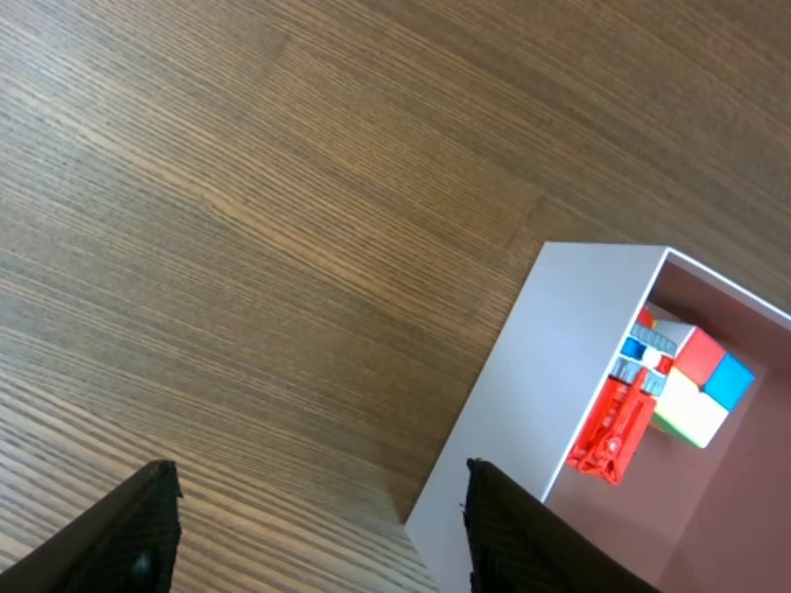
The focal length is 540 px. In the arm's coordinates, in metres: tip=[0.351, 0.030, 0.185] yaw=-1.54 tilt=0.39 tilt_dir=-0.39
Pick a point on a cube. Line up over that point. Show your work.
Cube: pixel (732, 378)
Spot straight below the gripper: (262, 323)
Error right in the picture: about 0.248 m
Error up in the picture: about -0.026 m
Picture right, in the arm's axes = (cos(yaw), sin(yaw)) = (cos(-1.54), sin(-1.54)) = (0.031, -1.000)
Picture up, in the arm's axes = (-sin(yaw), cos(yaw)) = (1.000, 0.031)
Move = error right * picture right + error up * picture up = 0.248 * (0.031, -1.000) + (-0.026) * (1.000, 0.031) = (-0.018, -0.249) m
Goal = tip + move = (0.351, 0.030) + (-0.018, -0.249) = (0.333, -0.219) m
Length of the move = sqrt((-0.018)^2 + (-0.249)^2) = 0.250 m
Lined up before the move (within 0.02 m)? 0.250 >= 0.02, so no
